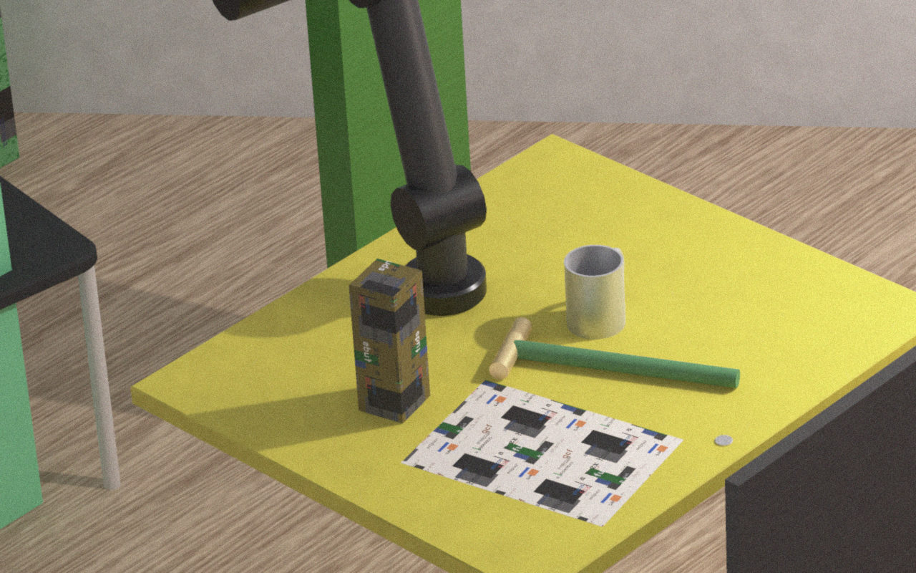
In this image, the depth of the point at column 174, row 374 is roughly 5.32 m.
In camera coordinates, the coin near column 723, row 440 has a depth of 5.13 m.
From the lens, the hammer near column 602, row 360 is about 5.26 m away.
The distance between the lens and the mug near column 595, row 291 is 5.30 m.
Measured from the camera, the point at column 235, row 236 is 7.25 m away.
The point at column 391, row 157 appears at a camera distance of 6.42 m.
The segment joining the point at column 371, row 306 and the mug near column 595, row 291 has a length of 0.34 m.
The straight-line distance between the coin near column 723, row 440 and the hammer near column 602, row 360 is 0.23 m.
